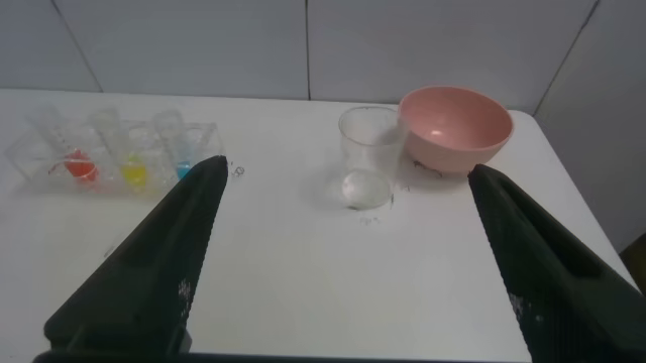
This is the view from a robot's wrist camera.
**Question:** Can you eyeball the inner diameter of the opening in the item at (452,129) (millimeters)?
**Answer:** 142 millimetres

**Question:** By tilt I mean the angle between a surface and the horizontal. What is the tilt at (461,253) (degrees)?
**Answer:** 0°

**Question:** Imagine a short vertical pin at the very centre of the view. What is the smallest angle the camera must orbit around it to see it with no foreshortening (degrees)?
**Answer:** 46°

